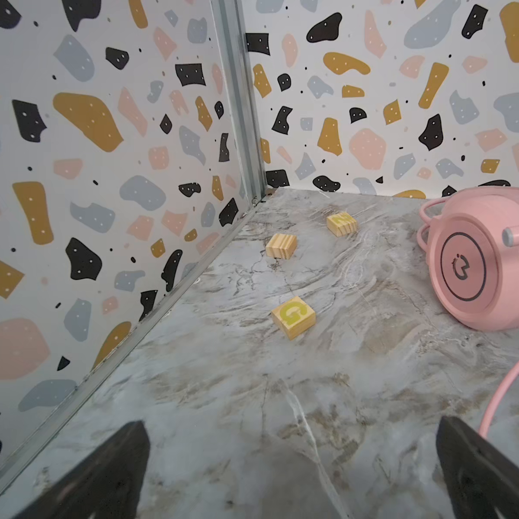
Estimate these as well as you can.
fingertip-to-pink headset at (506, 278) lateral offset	right: 14.5 cm
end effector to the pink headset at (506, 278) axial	11.1 cm
